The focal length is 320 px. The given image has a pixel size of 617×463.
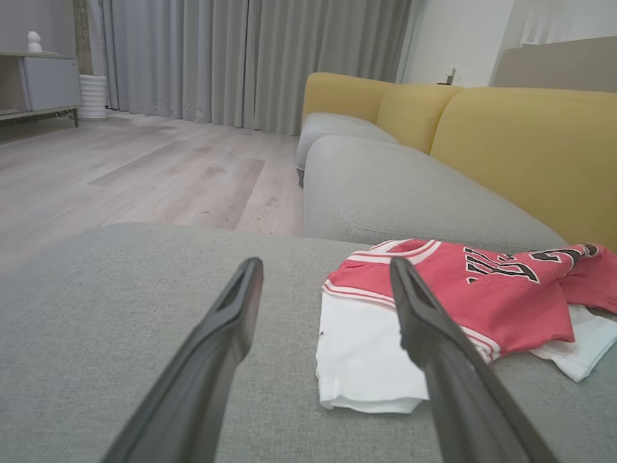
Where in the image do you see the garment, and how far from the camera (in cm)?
(495, 290), 27.9 cm

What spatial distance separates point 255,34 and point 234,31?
212mm

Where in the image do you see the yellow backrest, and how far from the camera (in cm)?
(593,164), 68.4 cm

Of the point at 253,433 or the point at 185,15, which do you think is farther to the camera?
the point at 185,15

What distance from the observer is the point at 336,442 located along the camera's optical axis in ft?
0.58

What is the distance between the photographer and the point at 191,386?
0.06 metres

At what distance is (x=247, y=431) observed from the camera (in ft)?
0.59

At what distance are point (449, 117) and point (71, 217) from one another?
1.61 meters

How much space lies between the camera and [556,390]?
22.1cm

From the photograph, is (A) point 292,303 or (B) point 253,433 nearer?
(B) point 253,433

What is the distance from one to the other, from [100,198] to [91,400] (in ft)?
4.64

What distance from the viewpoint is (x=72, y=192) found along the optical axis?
4.576 ft

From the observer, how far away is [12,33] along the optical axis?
7.167ft

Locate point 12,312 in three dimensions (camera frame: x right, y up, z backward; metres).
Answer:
(-0.242, -0.066, -0.260)

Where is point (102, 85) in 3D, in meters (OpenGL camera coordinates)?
(-1.726, 1.227, -2.757)

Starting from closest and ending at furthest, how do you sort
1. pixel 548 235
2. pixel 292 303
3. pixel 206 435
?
pixel 206 435, pixel 292 303, pixel 548 235

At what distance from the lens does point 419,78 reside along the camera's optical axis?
2.74 metres

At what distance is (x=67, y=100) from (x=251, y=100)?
1.68 meters

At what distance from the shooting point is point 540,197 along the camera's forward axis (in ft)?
2.71
